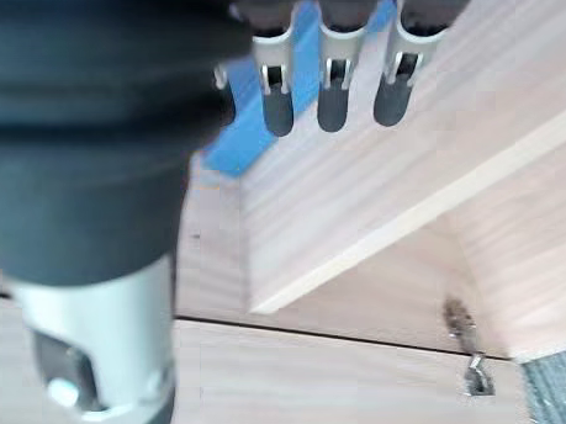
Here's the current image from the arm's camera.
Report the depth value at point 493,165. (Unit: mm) Roughly 171 mm.
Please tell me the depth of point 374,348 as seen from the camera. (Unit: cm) Roughly 33.0 cm.
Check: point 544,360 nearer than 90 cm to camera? Yep.
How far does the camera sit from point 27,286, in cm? Roughly 5.8 cm.
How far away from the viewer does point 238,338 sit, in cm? Roughly 24.5 cm.
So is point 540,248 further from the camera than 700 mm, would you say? Nope.
